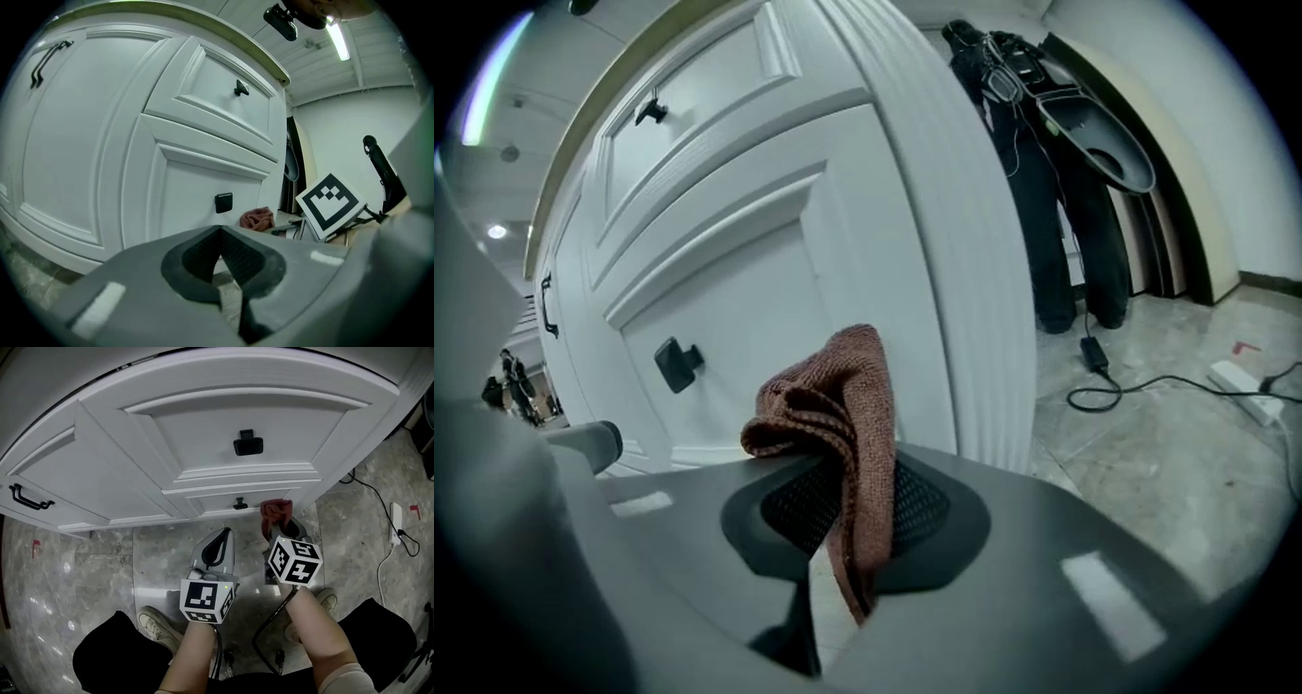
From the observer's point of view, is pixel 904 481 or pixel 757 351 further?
pixel 757 351

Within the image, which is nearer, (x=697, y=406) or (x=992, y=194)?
(x=992, y=194)

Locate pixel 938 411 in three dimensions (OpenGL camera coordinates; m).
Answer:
(0.039, -0.038, -0.104)

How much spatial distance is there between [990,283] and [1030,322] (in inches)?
1.21

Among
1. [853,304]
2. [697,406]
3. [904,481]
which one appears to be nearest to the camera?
[904,481]

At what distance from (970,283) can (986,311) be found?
1.5cm

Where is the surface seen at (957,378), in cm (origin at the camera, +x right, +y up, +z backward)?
(4.7, -2.0, -9.9)

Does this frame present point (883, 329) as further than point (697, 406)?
No

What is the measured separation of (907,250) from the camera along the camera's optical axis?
0.09m

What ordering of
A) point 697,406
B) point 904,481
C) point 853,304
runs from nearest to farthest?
point 904,481 → point 853,304 → point 697,406

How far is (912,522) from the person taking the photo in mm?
64

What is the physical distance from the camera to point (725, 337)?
106 millimetres

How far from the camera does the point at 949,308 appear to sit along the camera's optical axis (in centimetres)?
9.0

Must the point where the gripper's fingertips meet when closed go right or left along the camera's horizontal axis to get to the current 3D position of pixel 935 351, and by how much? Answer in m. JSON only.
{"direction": "right", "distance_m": 0.041}

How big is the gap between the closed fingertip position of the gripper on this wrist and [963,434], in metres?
0.06

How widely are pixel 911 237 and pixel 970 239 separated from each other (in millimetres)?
28

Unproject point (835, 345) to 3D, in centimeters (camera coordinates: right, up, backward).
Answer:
(-1.4, -0.2, -9.2)

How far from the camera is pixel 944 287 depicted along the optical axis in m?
0.09

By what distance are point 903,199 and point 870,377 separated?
0.08 m

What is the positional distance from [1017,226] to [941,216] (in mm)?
38

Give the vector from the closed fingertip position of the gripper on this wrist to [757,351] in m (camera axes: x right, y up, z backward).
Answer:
(-0.054, 0.047, 0.000)

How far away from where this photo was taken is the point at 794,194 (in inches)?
3.15

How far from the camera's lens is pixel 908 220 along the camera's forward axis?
81mm

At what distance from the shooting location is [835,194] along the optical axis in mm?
80

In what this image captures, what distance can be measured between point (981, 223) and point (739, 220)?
0.379 ft

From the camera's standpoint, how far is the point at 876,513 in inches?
2.70
